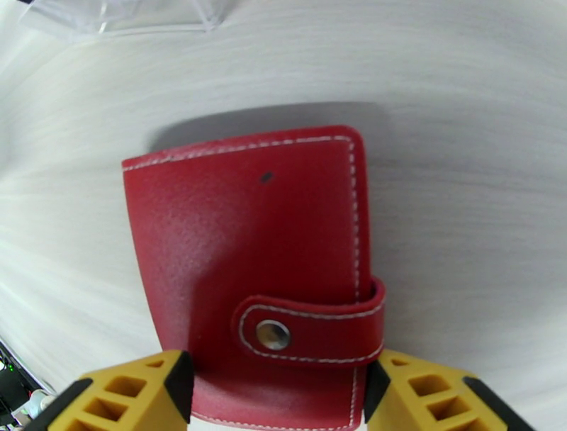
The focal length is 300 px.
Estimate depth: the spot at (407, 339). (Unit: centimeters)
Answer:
8.6
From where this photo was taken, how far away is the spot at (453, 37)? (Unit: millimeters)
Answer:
62
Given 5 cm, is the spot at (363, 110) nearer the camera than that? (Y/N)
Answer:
N
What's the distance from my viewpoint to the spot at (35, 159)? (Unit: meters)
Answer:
0.124
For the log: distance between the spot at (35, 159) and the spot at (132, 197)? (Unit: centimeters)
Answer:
11.4
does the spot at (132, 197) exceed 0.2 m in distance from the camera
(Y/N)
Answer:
N
